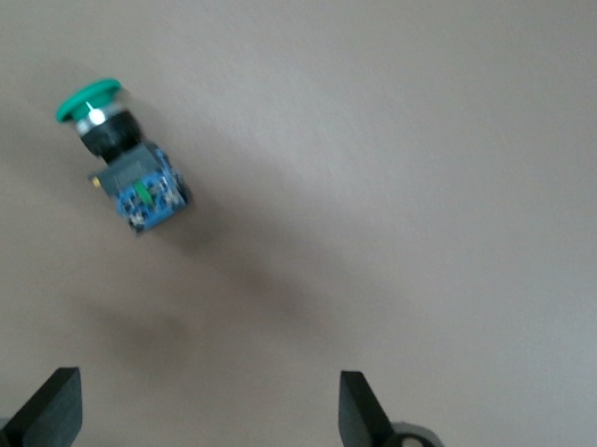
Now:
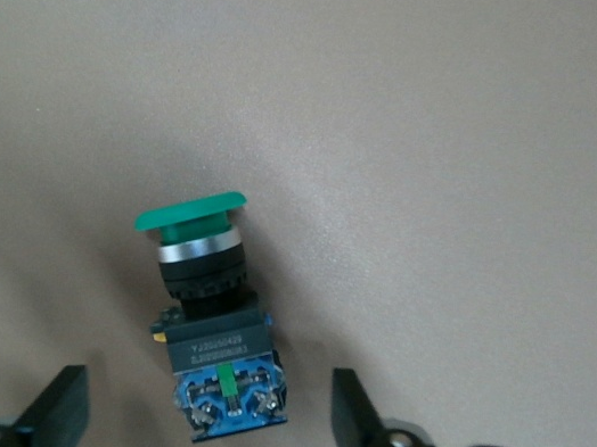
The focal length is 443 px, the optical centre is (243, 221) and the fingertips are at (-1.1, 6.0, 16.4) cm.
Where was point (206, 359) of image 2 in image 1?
[124, 181]
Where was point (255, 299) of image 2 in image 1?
[141, 137]
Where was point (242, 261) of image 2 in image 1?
[128, 119]
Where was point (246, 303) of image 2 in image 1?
[136, 140]
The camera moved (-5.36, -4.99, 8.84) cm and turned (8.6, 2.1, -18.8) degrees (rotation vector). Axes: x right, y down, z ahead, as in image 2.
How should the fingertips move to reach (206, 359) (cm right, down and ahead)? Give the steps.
Match in image 1: (124, 181)
Lens distortion: small
Corrected for the turn = (124, 181) rotated by (-8.6, -2.1, 18.8) degrees = (116, 207)
Shift in y = 207 - 359 = -152 px
Pixels from centre = 207 - 221 = -14 px
Depth = (focal length * move down - pixels from centre * move ahead) / shift = (443 * (-4.99) - (-14) * 8.84) / (-152) = (-2210.57 - (-123.76)) / (-152) = -2086.81 / (-152) = 13.7 cm
Right of the camera = (x - centre x) * depth / focal length = (206 - 243) * 13.7 / 443 = -1.1 cm
Down from the camera = (y - centre y) * depth / focal length = (359 - 221) * 13.7 / 443 = 4.3 cm
Offset = (right, down, depth) - fingertips = (-1.1, 4.3, 13.7) - (-1.1, 6.0, 16.4) = (0.0, -1.7, -2.7) cm
Between the fingers? no
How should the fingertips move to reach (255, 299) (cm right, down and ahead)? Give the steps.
Match in image 1: (141, 137)
Lens distortion: small
Corrected for the turn = (141, 137) rotated by (-8.6, -2.1, 18.8) degrees = (148, 173)
Shift in y = 173 - 299 = -126 px
Pixels from centre = 173 - 221 = -48 px
Depth = (focal length * move down - pixels from centre * move ahead) / shift = (443 * (-4.99) - (-48) * 8.84) / (-126) = (-2210.57 - (-424.32)) / (-126) = -1786.25 / (-126) = 14.2 cm
Right of the camera = (x - centre x) * depth / focal length = (255 - 243) * 14.2 / 443 = 0.4 cm
Down from the camera = (y - centre y) * depth / focal length = (299 - 221) * 14.2 / 443 = 2.5 cm
Offset = (right, down, depth) - fingertips = (0.4, 2.5, 14.2) - (-1.1, 6.0, 16.4) = (1.5, -3.5, -2.2) cm
Between the fingers? no
